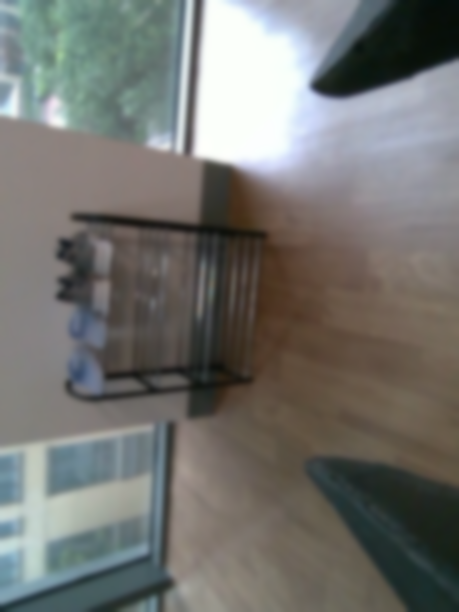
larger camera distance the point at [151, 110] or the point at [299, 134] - The point at [151, 110].
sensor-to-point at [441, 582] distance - 0.06 meters.
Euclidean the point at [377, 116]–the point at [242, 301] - 0.69 meters.
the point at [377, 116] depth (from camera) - 1.08 meters.
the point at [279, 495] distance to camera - 1.41 meters.
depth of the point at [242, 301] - 1.48 meters.
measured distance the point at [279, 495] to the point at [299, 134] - 1.14 meters.
